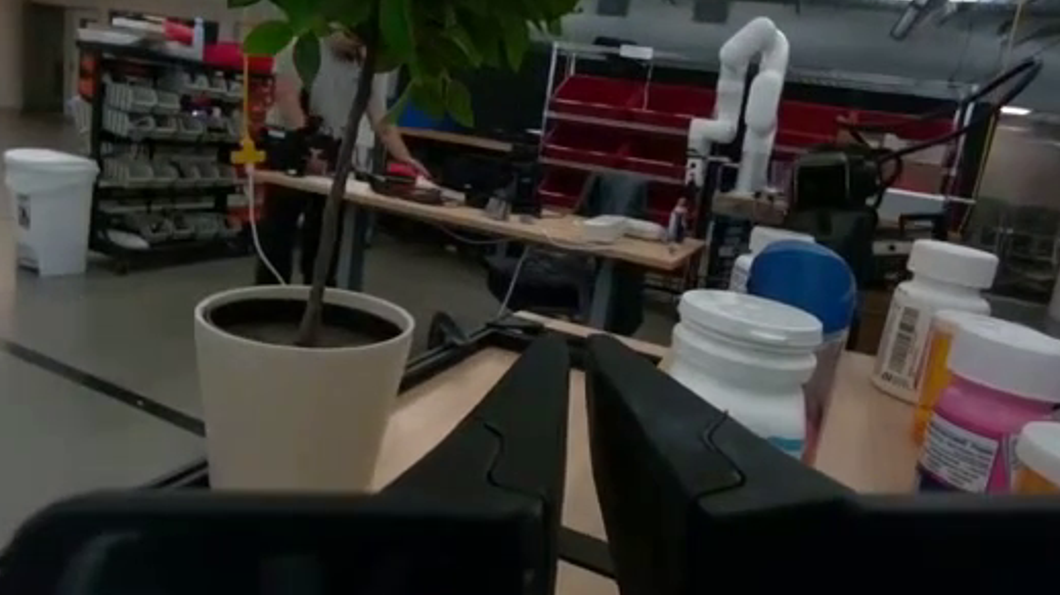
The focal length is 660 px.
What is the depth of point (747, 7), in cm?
474.7
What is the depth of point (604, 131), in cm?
473.2
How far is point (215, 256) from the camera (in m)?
3.722
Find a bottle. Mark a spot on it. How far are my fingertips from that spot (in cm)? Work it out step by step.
Where the fingertips would meet: pixel (587, 371), depth ≈ 11.0 cm
Bottle: pixel (952, 268), depth ≈ 38.3 cm
Forward = object depth - fingertip depth = 38.3 - 11.0 = 27.3 cm
Right of the fingertips ≈ 23.8 cm
Down from the fingertips ≈ -1.1 cm
Straight-line distance = √(forward² + right² + down²) = √(27.3² + 23.8² + (-1.1)²) = 36.2 cm
